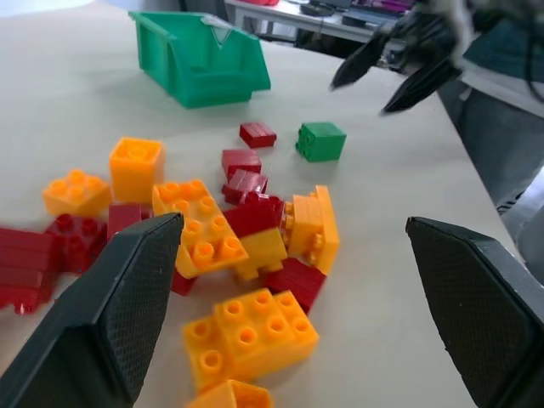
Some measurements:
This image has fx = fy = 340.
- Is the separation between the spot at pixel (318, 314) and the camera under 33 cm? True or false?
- true
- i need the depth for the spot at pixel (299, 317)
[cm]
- The camera is 16.2 cm from the spot at pixel (299, 317).
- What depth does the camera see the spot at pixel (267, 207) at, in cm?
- The spot at pixel (267, 207) sits about 19.8 cm away.
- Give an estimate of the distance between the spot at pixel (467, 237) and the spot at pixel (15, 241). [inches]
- Just about 7.8 in.
